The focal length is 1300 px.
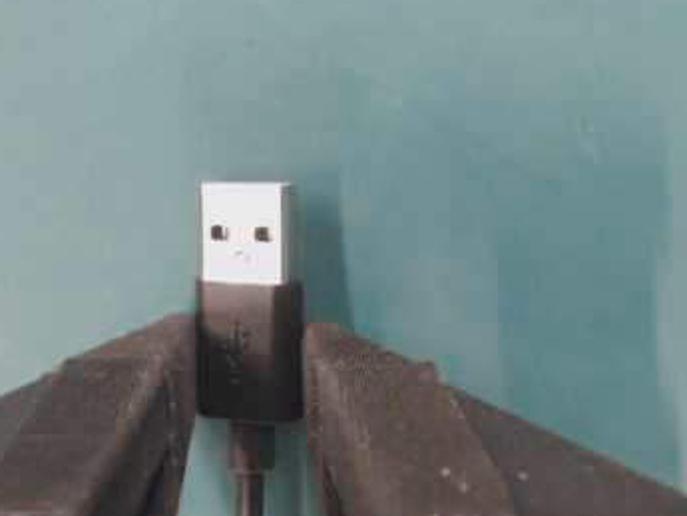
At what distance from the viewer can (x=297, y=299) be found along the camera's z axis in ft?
0.538

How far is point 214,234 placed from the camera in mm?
165

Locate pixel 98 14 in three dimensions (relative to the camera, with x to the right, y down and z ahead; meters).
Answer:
(-0.029, -0.029, 0.156)

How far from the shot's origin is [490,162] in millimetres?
153

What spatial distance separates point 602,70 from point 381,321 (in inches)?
1.52

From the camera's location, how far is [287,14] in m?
0.154

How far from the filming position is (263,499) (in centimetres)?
16.0

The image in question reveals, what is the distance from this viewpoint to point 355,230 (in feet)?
0.511

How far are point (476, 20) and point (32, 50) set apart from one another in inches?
2.10

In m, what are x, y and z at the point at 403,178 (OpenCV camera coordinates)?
(0.007, -0.009, 0.154)

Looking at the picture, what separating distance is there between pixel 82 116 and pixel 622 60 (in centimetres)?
6.4

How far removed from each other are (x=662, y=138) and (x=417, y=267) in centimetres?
3.1

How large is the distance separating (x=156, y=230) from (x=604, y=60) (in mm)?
56

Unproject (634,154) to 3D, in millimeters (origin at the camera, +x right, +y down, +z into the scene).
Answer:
(33, -12, 151)

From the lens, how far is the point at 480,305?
0.155 meters

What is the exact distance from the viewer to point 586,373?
6.09 inches

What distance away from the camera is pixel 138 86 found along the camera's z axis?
0.513 ft
